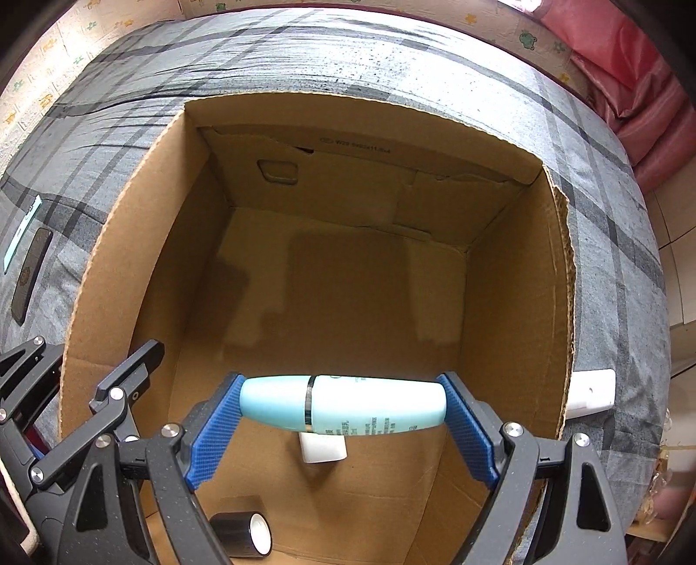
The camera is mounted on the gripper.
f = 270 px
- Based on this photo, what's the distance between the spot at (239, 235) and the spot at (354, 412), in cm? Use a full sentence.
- Going straight from the spot at (239, 235) to the spot at (354, 412) covers 17.2 centimetres.
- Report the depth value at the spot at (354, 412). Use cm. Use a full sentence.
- The spot at (354, 412) sits 9.7 centimetres from the camera.
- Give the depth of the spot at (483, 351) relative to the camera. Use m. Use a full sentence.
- The estimated depth of the spot at (483, 351) from the camera is 0.152 metres.
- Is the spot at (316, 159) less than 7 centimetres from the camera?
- No.
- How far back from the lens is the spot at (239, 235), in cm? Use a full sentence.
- The depth of the spot at (239, 235) is 20.6 centimetres.
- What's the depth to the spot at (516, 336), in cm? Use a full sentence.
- The spot at (516, 336) has a depth from the camera of 11.7 centimetres.
